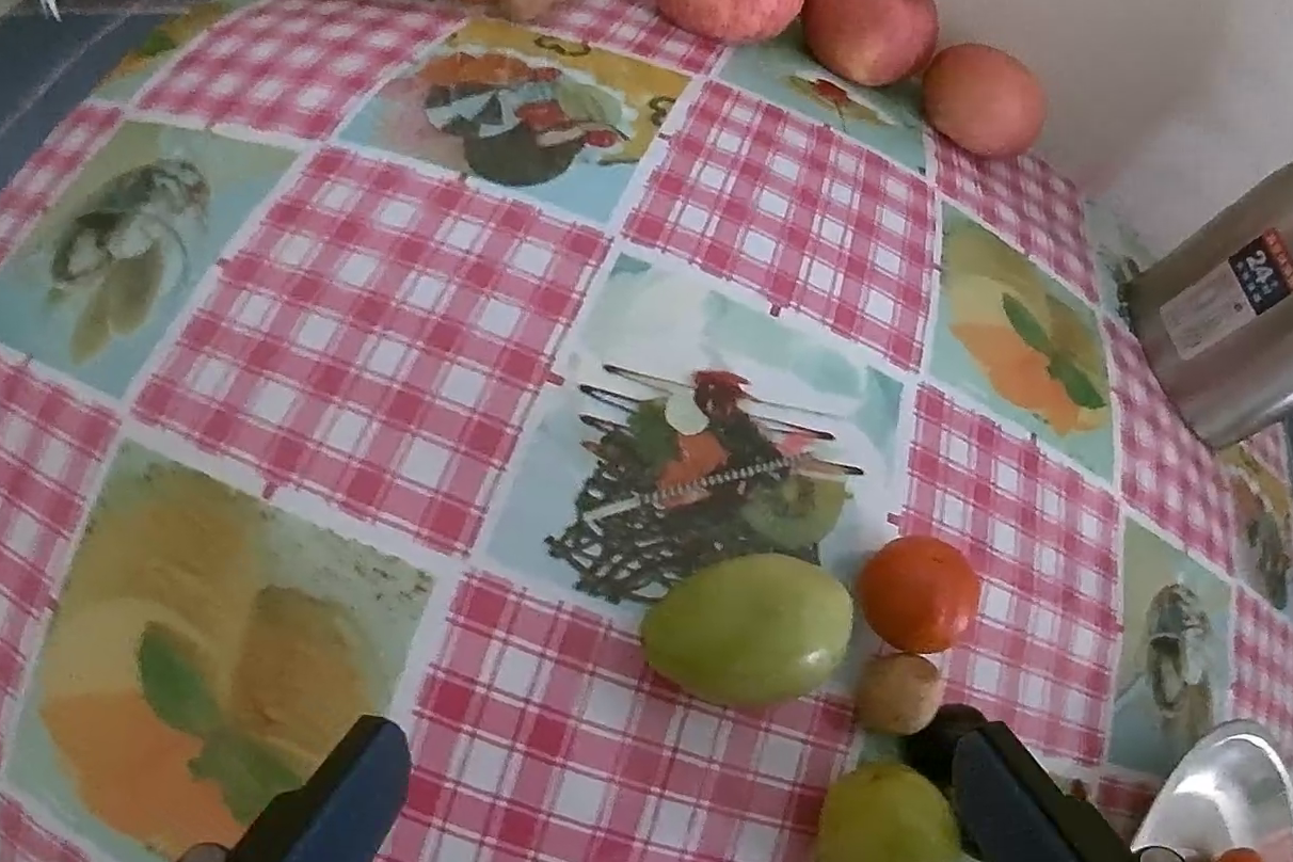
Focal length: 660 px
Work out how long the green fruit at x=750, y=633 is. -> Roughly 2.1 inches
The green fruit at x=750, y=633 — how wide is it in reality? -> Roughly 1.4 inches
